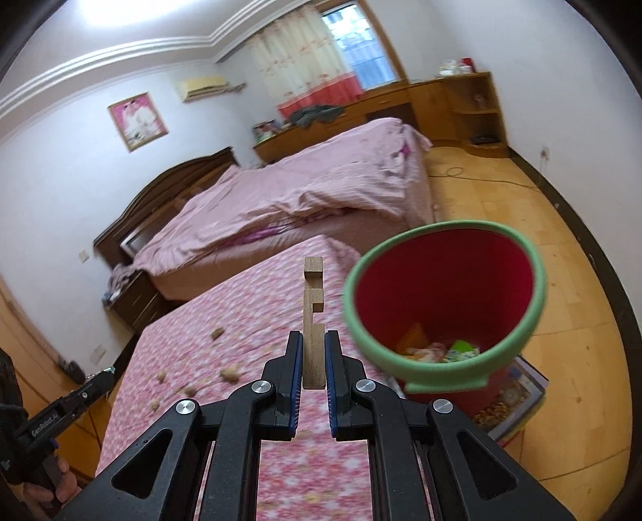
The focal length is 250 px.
Please give distance of point (x=150, y=101) from point (x=388, y=89). Answer in meters. Number only. 2.80
Please give distance of point (x=344, y=241) from point (x=501, y=221). Answer in meters. Number only. 1.01
Please give distance of point (x=322, y=211) from point (x=155, y=233). Answer in meters. Number only. 1.89
How far is point (x=344, y=241) from where the picture was taken, in meters? Number only. 0.82
